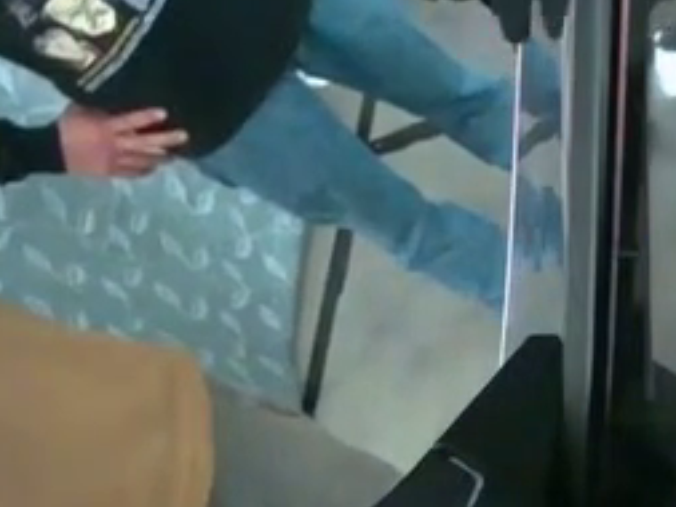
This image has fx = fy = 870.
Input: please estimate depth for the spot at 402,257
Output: 154.8 cm
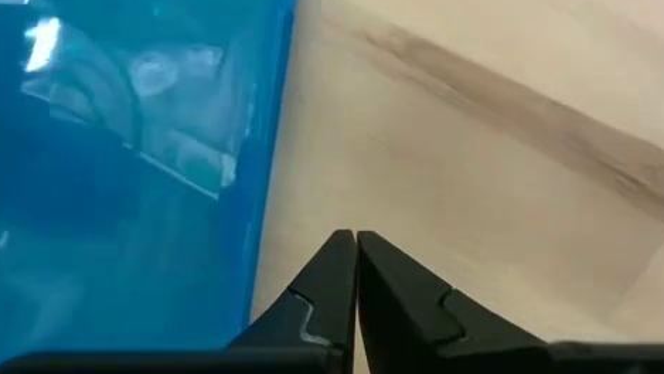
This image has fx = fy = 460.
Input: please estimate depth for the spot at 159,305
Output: 13.7 cm
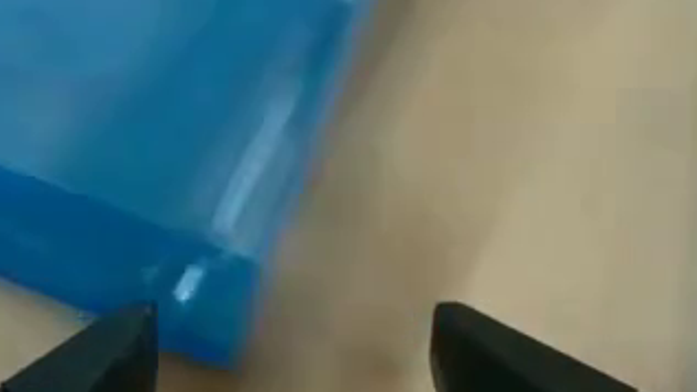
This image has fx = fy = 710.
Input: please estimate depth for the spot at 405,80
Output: 14.9 cm
